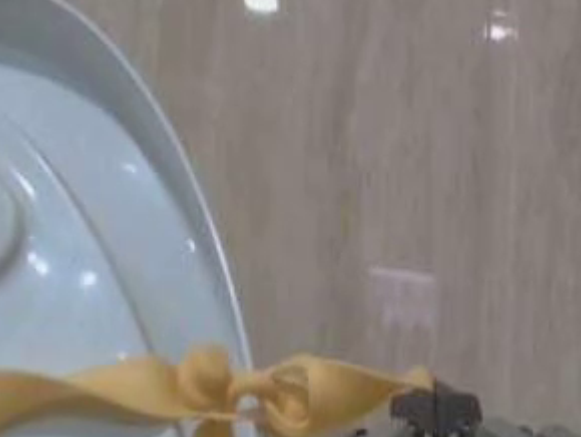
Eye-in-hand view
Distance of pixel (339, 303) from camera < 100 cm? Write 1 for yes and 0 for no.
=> 1
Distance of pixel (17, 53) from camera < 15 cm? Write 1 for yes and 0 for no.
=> 0
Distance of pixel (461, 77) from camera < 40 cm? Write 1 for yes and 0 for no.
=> 0
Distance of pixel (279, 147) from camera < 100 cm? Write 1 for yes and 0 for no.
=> 1
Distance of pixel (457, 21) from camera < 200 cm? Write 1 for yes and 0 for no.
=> 1
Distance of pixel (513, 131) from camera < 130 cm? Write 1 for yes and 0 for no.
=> 1
